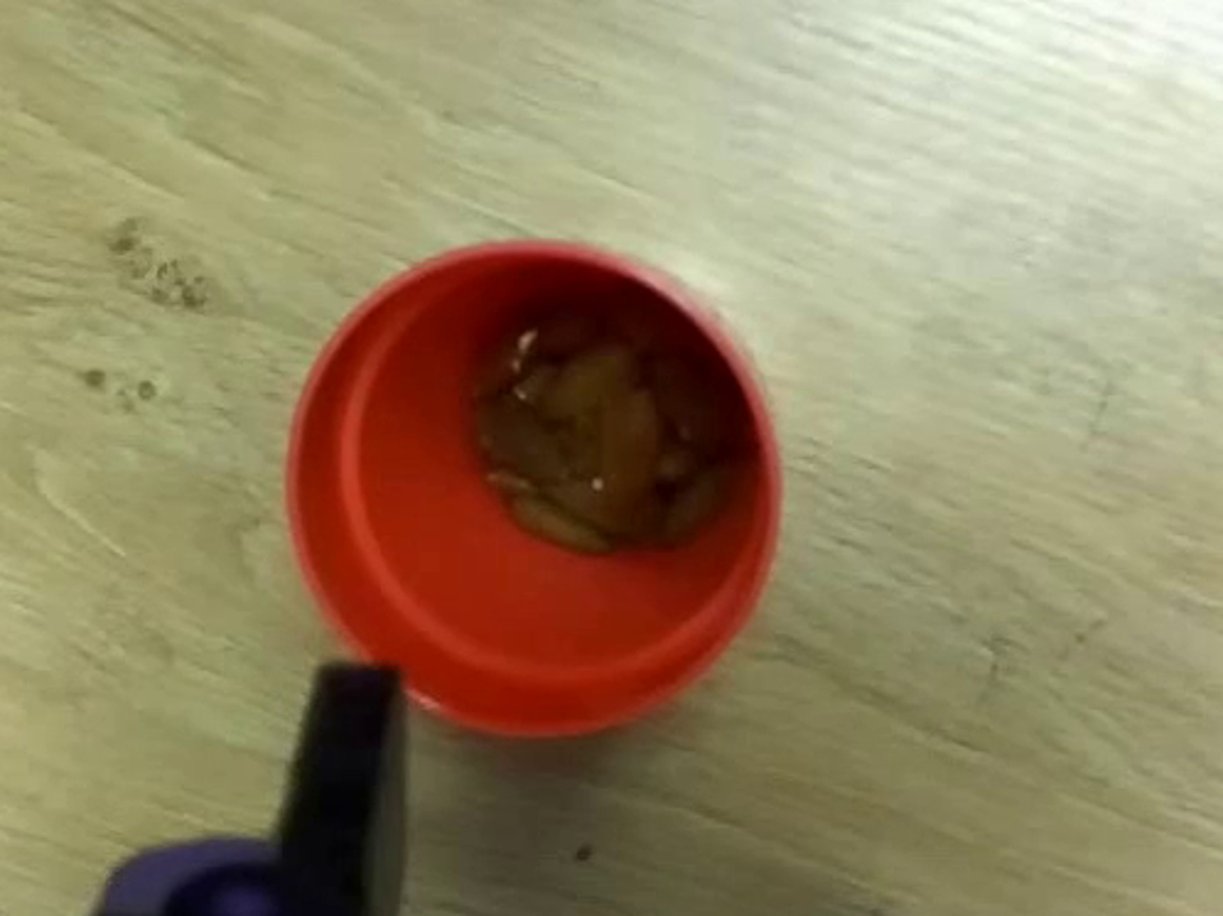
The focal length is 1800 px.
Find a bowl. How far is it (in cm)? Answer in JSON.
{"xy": [548, 642], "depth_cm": 30.9}
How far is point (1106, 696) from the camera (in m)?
0.36
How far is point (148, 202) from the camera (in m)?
0.38
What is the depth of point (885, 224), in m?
0.35
